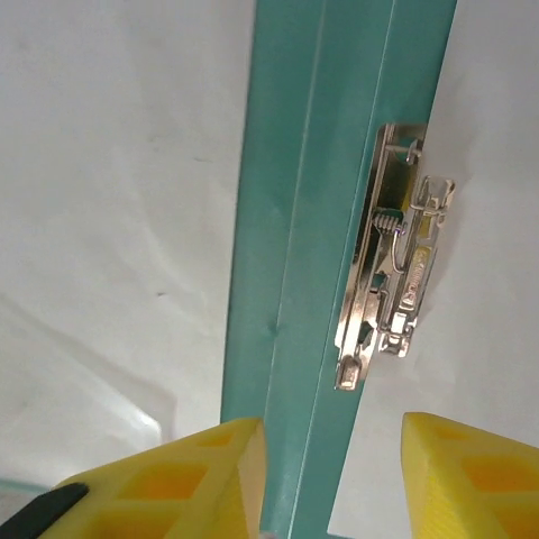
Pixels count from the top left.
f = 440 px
In its own frame, the gripper should go toward the small metal clip at <395, 258> by 23 mm to the right and 7 mm up.
Projected onto the approach axis, the distance from the fingertips to the small metal clip at <395, 258> comes to 77 mm.
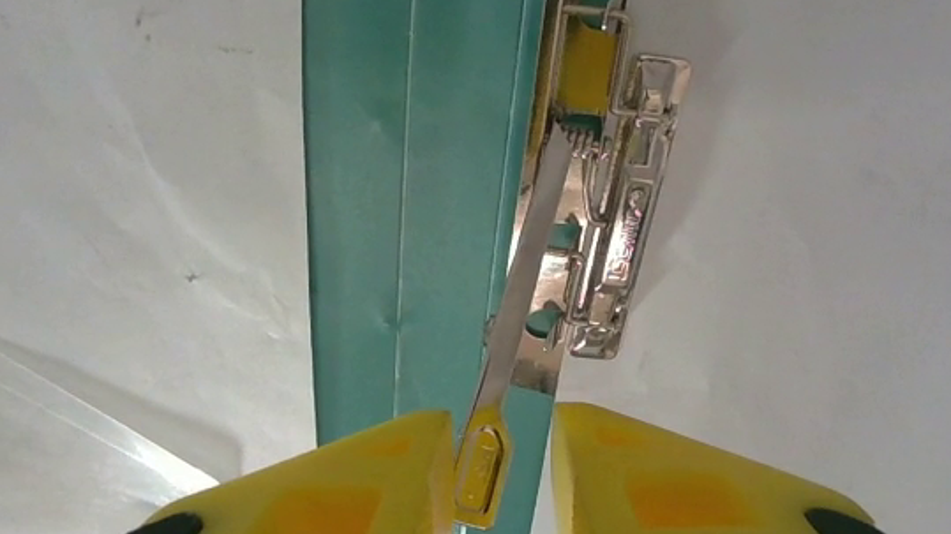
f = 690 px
In its own frame, the gripper should go toward the metal clip at <613, 196> by 23 mm to the right and 9 mm up.
Projected onto the approach axis, the distance from the fingertips to the metal clip at <613, 196> comes to 56 mm.
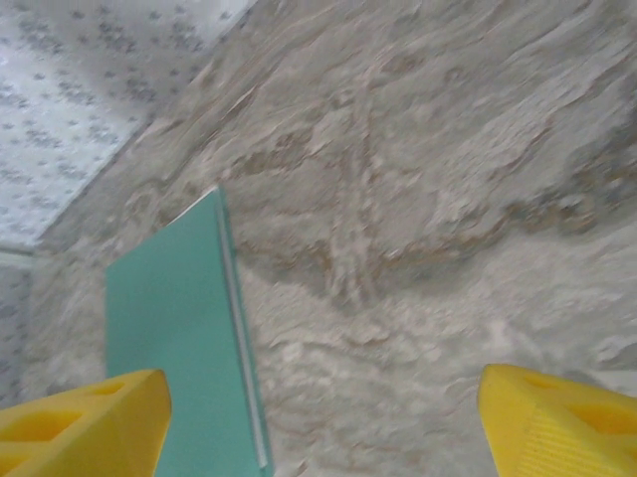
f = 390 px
Projected onto the approach axis, the distance from the fingertips to the folder at <164, 328> comes to 302 mm.
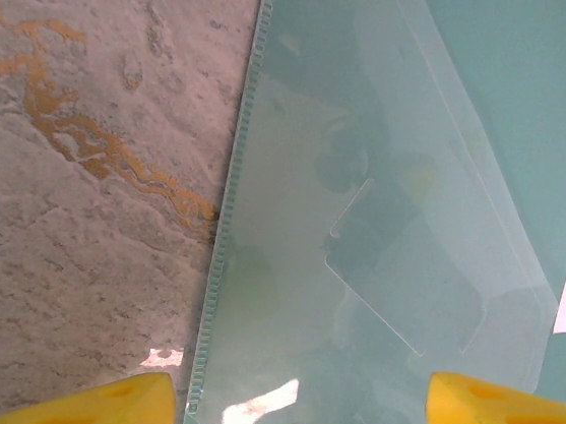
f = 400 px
Projected onto the approach axis, the distance from the fingertips to the folder at <533, 81> comes to 101 mm.
